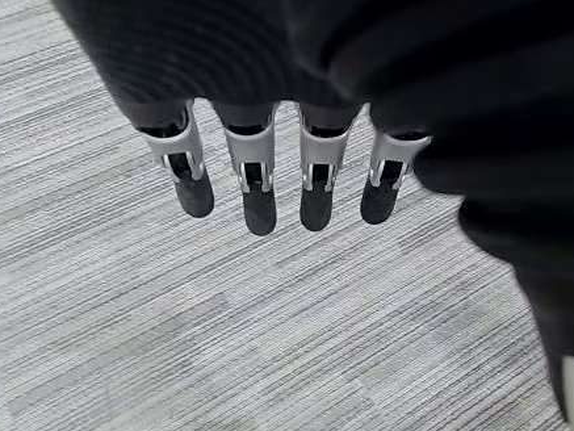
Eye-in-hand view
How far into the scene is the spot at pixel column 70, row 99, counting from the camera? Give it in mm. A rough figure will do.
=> 736
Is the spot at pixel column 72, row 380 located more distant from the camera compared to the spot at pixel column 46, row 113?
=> Nope.
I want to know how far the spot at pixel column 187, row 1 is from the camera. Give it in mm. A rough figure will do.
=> 79
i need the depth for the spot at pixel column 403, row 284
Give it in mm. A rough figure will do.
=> 619
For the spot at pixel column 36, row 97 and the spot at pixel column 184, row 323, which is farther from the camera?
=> spot at pixel column 36, row 97
